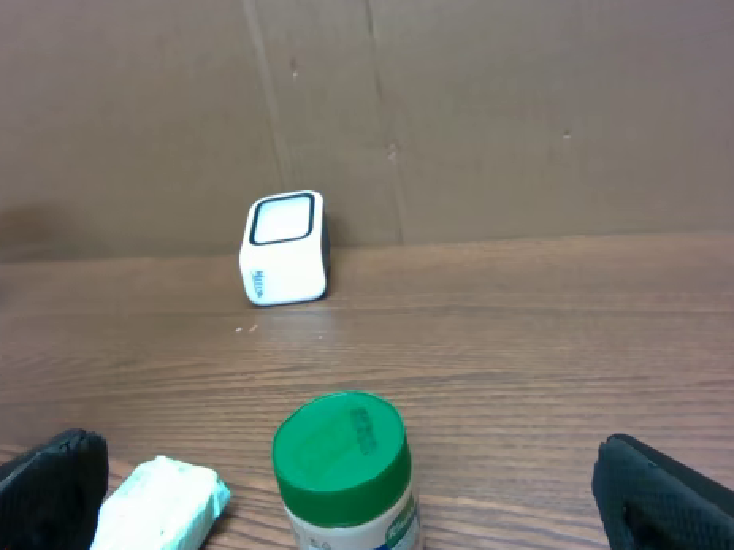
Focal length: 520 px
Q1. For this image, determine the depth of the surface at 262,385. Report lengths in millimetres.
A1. 432 millimetres from the camera.

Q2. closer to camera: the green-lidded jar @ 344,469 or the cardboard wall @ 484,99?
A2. The green-lidded jar is nearer.

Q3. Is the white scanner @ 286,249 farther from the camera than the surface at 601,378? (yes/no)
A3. yes

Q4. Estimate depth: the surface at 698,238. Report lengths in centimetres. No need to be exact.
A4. The depth is 54 centimetres.

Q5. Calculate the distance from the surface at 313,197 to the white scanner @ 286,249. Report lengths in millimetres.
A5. Roughly 86 millimetres in a straight line.

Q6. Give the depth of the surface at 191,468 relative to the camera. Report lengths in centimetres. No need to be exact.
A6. I'd say 32 centimetres.

